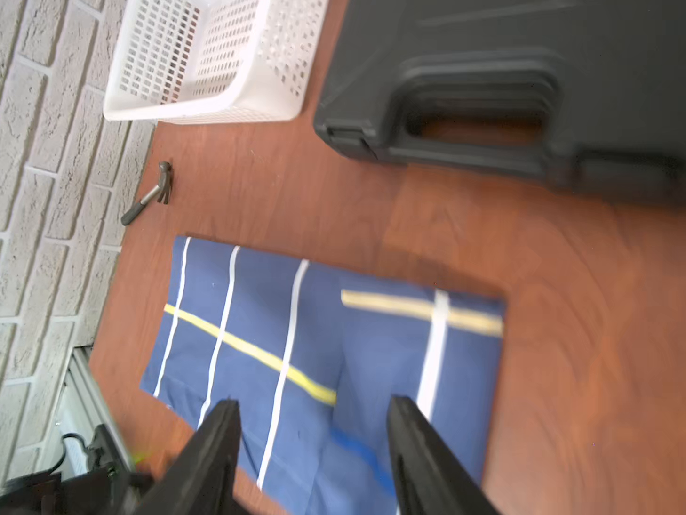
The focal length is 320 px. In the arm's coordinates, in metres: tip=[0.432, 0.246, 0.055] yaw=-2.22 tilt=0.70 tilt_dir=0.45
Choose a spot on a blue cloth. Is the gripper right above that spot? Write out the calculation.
Blue cloth: at (354, 337)
Going straight down, the gripper lands at: (454, 289)
Offset right in the picture ≈ -0.062 m
Offset up in the picture ≈ -0.041 m
Picture right, in the arm's axes = (cos(yaw), sin(yaw)) = (cos(-2.22), sin(-2.22)) = (-0.605, -0.797)
Picture up, in the arm's axes = (-sin(yaw), cos(yaw)) = (0.797, -0.605)
Move = offset right × picture right + offset up × picture up = -0.062 × (-0.605, -0.797) + (-0.041) × (0.797, -0.605) = (0.005, 0.074) m
Target = tip + move = (0.432, 0.246) + (0.005, 0.074) = (0.437, 0.320) m
Distance to move = √(0.005² + 0.074²) = 0.074 m
Lined up (within 0.02 m)? 0.074 ≥ 0.02, so no
